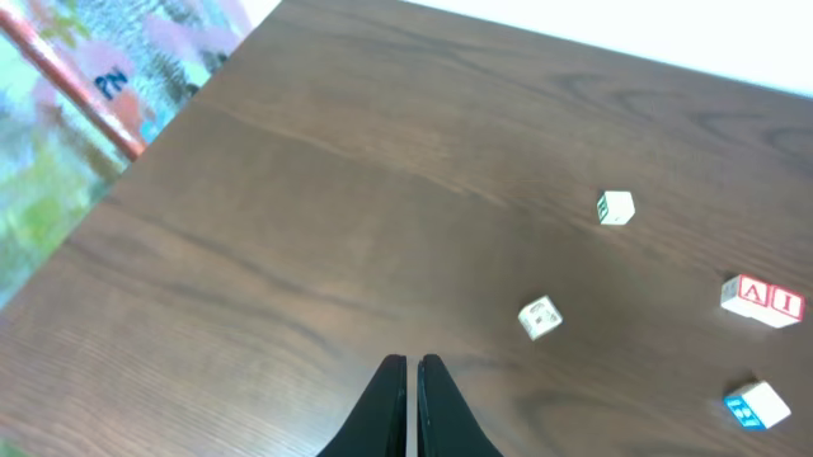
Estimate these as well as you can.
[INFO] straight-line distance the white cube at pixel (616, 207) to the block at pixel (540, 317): 171 mm
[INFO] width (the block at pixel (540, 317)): 40 mm
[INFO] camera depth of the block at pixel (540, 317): 427 mm
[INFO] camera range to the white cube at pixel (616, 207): 485 mm
